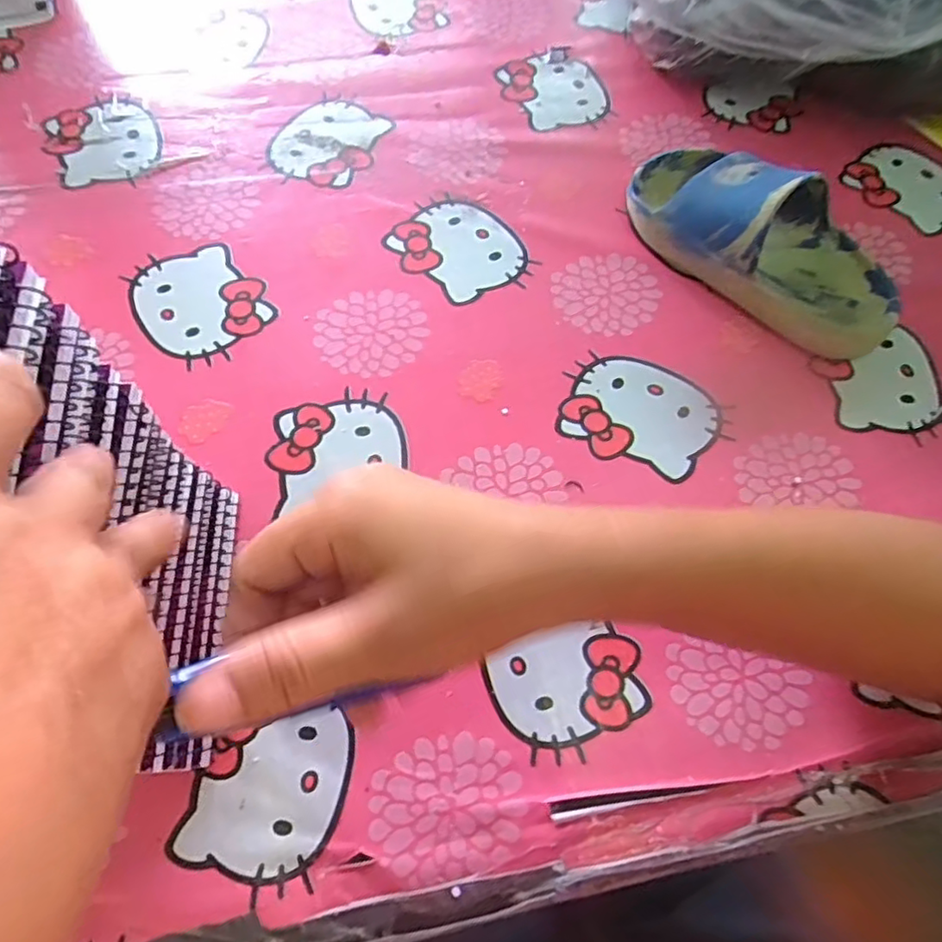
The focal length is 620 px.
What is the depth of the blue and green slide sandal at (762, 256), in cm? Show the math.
Opposite edges: (644, 162), (899, 322)
Actual size ≈ 18.1 cm
Size in pixels = √((899 - 644)² + (322 - 162)²) = 301 px
Depth = focal length × actual size / size in pixels = 620 × 18.1 / 301 = 37.3 cm
